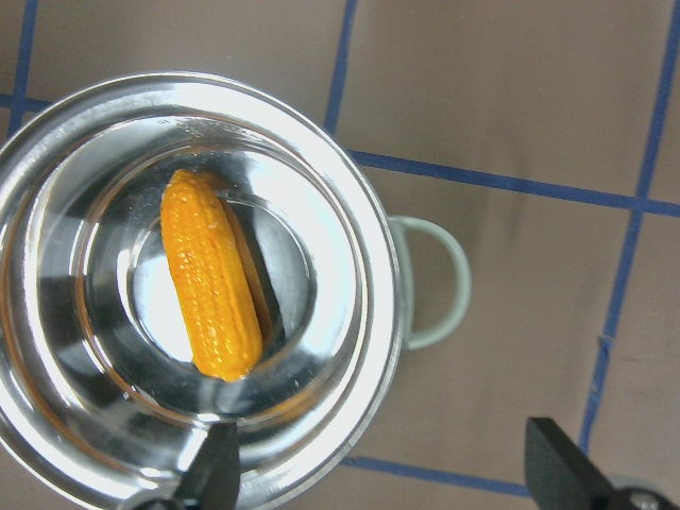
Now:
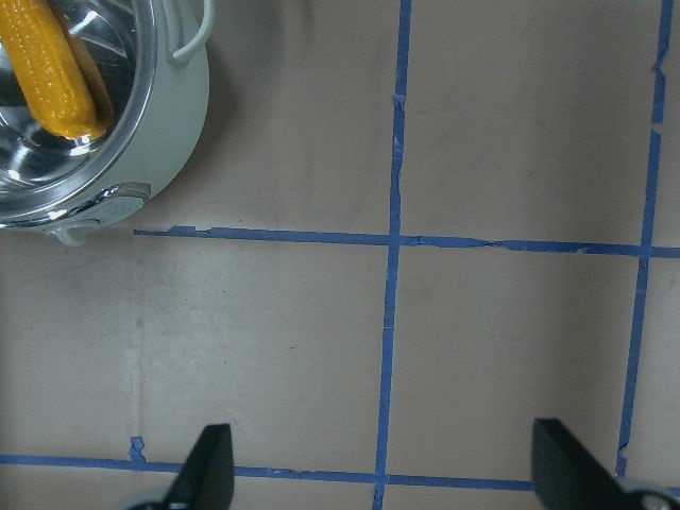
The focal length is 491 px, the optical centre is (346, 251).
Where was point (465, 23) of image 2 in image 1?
out of view
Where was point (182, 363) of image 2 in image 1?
out of view
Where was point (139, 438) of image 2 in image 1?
out of view
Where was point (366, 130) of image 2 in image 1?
[560, 370]
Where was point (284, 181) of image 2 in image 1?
[453, 415]
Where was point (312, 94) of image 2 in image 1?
[503, 320]
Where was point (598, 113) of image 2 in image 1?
out of view
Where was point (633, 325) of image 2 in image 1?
out of view
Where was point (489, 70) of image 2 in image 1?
out of view
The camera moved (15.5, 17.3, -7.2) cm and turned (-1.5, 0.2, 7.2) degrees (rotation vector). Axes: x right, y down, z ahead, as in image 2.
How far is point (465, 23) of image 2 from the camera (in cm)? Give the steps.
Same point in image 1: out of view, so can't triangulate
Estimated depth ≈ 44.2 cm
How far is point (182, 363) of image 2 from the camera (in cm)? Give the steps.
Same point in image 1: out of view, so can't triangulate
Estimated depth ≈ 47.9 cm
